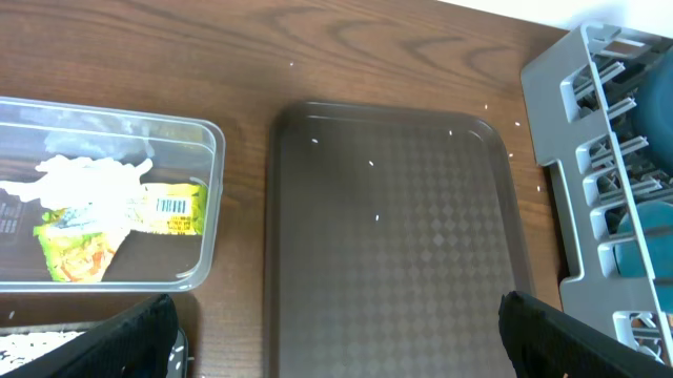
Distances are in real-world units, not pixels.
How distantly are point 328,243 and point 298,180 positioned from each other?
77 mm

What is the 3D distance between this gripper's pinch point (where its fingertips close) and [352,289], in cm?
27.0

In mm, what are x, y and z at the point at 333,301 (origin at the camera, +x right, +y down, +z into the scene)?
(-6, 114, 347)

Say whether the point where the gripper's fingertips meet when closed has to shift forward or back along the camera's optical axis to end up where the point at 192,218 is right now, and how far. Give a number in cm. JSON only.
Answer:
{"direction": "forward", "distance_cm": 22.3}

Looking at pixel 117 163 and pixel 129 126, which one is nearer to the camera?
pixel 129 126

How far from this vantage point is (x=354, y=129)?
41.7 cm

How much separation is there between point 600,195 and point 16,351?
0.584 metres

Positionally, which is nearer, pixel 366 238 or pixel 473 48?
pixel 366 238

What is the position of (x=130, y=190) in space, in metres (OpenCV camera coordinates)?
(-0.189, 0.001, 0.308)

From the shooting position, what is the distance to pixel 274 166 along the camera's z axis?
37.7 centimetres

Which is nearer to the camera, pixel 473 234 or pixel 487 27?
pixel 473 234

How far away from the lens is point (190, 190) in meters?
0.329

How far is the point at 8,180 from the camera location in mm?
313

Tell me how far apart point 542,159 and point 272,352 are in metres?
0.414

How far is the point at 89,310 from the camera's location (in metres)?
0.296

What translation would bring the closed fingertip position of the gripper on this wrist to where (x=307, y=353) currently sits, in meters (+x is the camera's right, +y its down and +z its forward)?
(-0.030, 0.123, 0.231)

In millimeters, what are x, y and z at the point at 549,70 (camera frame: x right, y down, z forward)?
(287, -162, 462)

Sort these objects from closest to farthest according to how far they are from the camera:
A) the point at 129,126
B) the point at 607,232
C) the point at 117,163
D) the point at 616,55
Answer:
the point at 129,126
the point at 117,163
the point at 607,232
the point at 616,55

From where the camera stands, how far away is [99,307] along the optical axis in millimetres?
298

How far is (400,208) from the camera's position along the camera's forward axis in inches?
15.66

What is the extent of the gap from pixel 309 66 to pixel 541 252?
37.3 cm

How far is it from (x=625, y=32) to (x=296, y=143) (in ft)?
1.503

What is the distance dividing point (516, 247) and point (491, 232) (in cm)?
3.7

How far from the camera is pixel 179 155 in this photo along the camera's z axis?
1.056ft

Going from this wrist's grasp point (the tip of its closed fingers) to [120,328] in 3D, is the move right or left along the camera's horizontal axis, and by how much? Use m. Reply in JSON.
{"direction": "left", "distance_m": 0.046}

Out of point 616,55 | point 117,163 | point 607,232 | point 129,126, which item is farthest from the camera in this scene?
point 616,55

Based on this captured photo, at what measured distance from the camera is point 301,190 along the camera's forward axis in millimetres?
377
